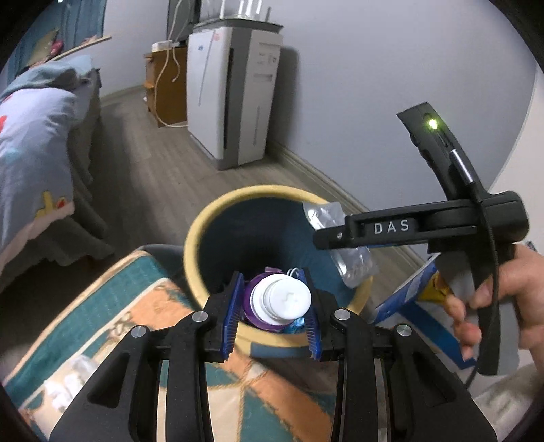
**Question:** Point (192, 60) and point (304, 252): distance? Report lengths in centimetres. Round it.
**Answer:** 85

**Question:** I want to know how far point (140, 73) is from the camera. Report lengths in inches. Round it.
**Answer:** 68

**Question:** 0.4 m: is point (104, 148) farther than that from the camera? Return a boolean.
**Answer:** true

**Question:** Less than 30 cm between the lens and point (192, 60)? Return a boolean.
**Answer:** false

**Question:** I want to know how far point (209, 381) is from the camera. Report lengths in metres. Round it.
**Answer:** 0.17

